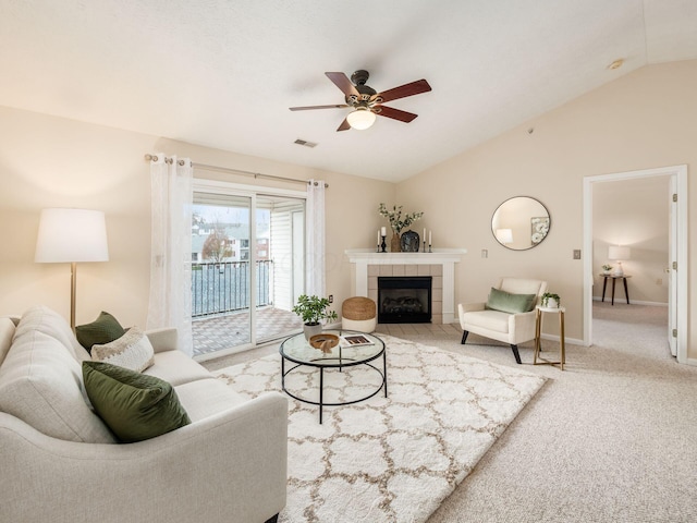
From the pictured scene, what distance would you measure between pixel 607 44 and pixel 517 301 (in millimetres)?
2633

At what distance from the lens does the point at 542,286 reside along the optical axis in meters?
3.78

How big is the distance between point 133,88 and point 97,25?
581 millimetres

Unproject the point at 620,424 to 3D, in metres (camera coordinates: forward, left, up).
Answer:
(2.25, -1.89, -1.13)

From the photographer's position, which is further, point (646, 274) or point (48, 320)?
point (646, 274)

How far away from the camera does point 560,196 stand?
4113 millimetres

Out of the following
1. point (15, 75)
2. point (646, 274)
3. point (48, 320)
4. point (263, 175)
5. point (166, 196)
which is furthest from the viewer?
point (646, 274)

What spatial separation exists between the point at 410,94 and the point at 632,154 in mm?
2993

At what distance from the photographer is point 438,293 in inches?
203

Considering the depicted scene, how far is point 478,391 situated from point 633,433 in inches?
39.0

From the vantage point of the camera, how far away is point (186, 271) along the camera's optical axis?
3.35 m

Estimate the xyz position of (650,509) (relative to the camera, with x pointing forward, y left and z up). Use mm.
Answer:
(1547, -1446, -1185)

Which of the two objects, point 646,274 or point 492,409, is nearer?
point 492,409

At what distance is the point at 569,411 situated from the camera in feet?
8.02

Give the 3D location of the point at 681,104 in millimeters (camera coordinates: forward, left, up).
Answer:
(3346, -3442, 1628)

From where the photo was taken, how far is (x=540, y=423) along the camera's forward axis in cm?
230

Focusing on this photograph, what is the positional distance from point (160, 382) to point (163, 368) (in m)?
1.06

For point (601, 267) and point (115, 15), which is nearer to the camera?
point (115, 15)

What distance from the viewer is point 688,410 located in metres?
2.43

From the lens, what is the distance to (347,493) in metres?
1.65

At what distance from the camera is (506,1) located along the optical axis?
2312mm

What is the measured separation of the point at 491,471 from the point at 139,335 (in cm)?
236

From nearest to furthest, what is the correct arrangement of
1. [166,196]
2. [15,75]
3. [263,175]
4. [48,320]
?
[48,320], [15,75], [166,196], [263,175]
